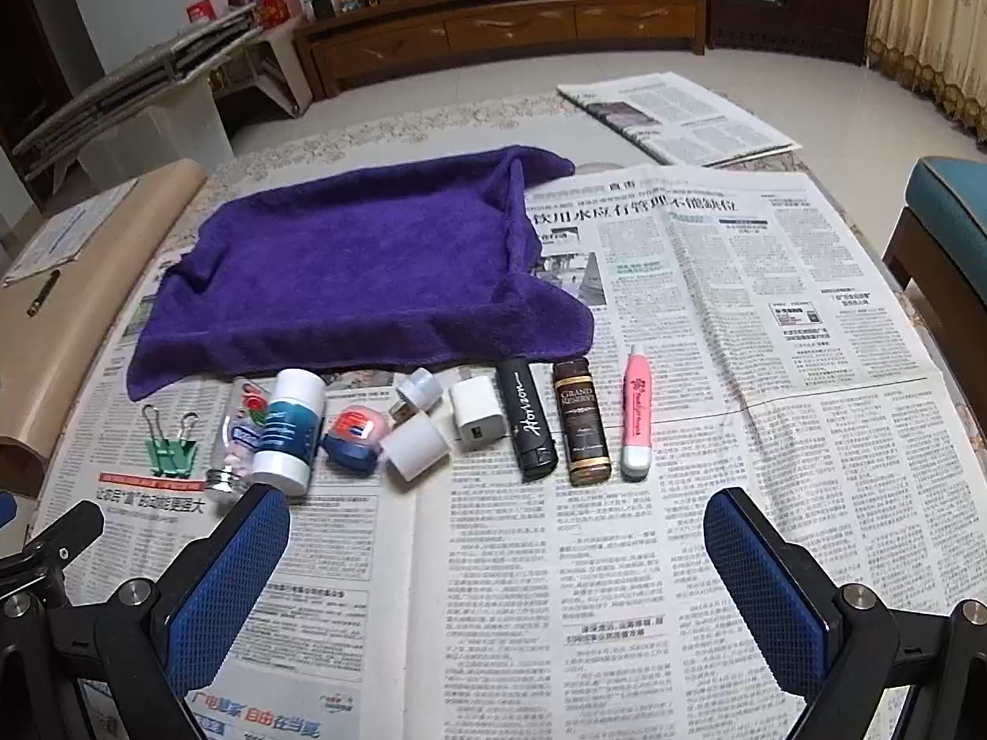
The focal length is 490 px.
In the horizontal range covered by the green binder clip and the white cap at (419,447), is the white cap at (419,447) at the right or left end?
Right.
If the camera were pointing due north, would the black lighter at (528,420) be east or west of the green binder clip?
East.
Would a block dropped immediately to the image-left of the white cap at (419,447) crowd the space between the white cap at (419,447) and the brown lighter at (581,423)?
No.
